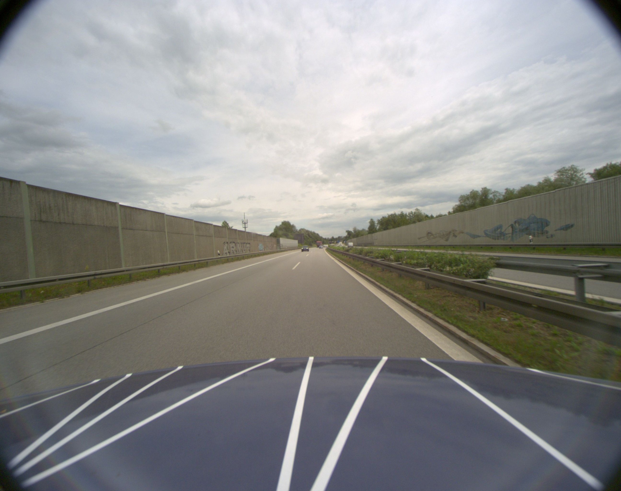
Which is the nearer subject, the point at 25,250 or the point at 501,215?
the point at 25,250

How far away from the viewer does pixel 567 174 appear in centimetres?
3539

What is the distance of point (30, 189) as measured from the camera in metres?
8.43

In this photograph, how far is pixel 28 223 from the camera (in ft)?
27.3

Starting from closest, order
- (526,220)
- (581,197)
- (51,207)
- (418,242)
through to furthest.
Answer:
(51,207), (581,197), (526,220), (418,242)

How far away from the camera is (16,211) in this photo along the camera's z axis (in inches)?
315

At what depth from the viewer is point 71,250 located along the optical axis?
9.76 meters

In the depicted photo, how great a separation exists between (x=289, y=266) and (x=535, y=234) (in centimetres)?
2021

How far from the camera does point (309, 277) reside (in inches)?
433

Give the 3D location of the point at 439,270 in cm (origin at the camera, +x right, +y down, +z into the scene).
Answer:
(351, 61, 600)

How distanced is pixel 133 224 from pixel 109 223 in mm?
1608

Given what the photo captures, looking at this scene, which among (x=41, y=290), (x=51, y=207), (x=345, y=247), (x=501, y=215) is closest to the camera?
(x=41, y=290)

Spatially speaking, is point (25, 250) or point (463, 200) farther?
point (463, 200)

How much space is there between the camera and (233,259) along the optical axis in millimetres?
25035

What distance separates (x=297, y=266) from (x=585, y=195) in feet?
64.9

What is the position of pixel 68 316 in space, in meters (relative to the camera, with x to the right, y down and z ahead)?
(-6.40, 1.79, 5.74)

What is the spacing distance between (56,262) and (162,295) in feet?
18.4

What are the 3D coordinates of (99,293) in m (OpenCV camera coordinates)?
(-8.58, 1.85, 8.80)

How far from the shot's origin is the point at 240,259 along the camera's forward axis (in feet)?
86.2

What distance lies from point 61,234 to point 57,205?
4.15 ft

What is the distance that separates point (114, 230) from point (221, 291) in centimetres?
874

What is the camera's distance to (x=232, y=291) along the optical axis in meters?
8.27

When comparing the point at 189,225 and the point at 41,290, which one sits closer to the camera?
the point at 41,290
